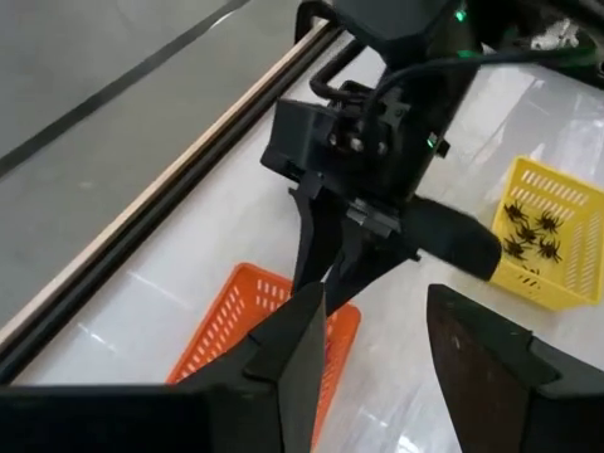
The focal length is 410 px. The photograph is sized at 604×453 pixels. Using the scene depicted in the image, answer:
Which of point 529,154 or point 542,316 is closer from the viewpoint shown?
point 542,316

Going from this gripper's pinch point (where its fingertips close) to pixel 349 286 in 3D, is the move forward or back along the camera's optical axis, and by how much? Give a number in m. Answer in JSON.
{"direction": "forward", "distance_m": 0.159}

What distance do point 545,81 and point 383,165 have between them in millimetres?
560

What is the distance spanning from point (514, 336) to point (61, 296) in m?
0.396

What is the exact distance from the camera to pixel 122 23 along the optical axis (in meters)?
2.112

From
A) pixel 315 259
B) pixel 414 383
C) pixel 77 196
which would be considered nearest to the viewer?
pixel 315 259

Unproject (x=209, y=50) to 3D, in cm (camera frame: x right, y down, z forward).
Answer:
(-44.4, -85.4, 203.6)

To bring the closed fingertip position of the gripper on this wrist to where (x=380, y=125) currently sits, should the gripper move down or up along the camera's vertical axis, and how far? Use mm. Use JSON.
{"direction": "up", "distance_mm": 74}

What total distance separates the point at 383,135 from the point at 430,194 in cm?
28.4

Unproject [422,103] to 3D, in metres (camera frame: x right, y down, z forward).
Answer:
(0.065, -0.066, 0.214)

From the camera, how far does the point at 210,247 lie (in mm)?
425

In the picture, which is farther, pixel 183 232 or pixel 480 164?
pixel 480 164

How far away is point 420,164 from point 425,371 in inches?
8.81

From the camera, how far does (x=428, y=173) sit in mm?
496

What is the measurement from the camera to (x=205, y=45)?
6.762ft

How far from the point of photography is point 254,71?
1.966m

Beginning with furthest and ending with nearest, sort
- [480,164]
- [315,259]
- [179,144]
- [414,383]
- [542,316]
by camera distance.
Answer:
[179,144] → [480,164] → [542,316] → [414,383] → [315,259]

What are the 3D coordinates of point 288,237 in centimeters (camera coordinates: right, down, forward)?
(-1.3, 1.1, 43.5)

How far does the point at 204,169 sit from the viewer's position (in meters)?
0.475

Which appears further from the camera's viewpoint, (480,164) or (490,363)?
(480,164)

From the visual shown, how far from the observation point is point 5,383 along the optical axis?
34.6cm

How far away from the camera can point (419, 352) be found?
0.371 m

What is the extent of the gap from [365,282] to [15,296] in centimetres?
136.6

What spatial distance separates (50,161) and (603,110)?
1.715 meters

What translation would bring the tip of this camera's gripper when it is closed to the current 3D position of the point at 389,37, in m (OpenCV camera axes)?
(0.020, -0.108, 0.078)

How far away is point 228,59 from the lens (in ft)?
6.579

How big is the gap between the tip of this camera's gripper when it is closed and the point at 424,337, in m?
0.301
